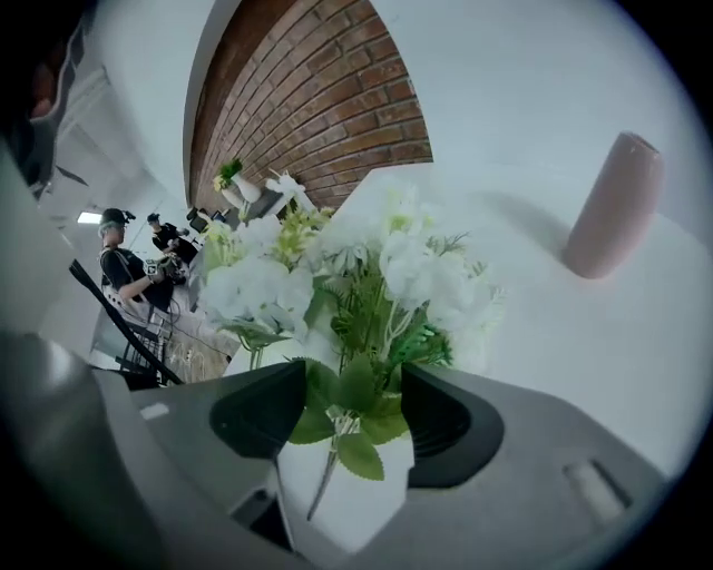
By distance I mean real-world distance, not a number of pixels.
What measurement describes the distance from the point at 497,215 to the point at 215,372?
93.01 inches

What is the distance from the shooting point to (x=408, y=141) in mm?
408

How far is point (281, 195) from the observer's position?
2.454ft

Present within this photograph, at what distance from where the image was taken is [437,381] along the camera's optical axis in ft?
0.189

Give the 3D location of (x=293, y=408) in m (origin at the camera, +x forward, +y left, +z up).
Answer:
(0.072, 0.031, -0.066)

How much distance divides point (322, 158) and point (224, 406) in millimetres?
804

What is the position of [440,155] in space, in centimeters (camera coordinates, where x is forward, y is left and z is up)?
(25.3, -16.5, 23.9)

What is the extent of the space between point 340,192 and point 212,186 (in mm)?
1816

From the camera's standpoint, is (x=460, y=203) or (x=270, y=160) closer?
(x=460, y=203)

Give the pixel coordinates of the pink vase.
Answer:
(612,206)

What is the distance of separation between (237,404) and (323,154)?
0.789 meters

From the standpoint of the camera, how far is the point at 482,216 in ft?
0.588

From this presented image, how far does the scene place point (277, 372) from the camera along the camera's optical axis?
0.224 feet

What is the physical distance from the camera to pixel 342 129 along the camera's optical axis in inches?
18.08

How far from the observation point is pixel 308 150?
0.601 meters

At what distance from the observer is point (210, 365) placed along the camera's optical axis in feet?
4.885

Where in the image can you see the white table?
(580, 366)

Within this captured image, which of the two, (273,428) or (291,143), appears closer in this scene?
(273,428)
